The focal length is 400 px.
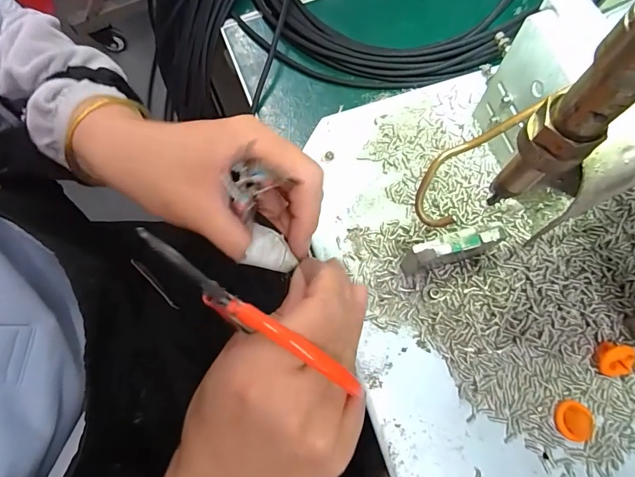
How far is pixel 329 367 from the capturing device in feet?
0.513

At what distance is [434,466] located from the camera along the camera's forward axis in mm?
215

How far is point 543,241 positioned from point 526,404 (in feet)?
0.313

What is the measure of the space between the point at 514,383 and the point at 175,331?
0.885 feet

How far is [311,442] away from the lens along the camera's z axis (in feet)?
0.523

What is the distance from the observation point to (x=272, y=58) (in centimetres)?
31.1

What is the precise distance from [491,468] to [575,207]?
150 millimetres

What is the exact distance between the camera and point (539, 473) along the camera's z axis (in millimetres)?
212

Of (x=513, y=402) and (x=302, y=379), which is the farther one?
(x=513, y=402)

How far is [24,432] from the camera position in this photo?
0.193 meters

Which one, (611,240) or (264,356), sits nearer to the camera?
(264,356)

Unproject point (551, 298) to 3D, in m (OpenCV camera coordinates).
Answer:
(0.137, 0.035, 0.233)

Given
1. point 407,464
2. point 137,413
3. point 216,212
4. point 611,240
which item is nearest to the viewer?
point 216,212

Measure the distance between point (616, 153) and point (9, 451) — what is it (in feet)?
0.913

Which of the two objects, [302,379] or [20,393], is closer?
[302,379]

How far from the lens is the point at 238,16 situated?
322 mm

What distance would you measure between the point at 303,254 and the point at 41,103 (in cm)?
16.6

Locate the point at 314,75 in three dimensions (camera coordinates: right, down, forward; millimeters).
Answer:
(-2, -125, 305)

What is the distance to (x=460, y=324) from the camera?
0.232 metres

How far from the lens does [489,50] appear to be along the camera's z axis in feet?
0.956

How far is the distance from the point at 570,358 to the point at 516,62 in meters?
0.167

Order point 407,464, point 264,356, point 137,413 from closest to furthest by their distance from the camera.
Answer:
point 264,356
point 407,464
point 137,413

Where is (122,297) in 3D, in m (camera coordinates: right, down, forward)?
(-0.167, 0.051, 0.344)
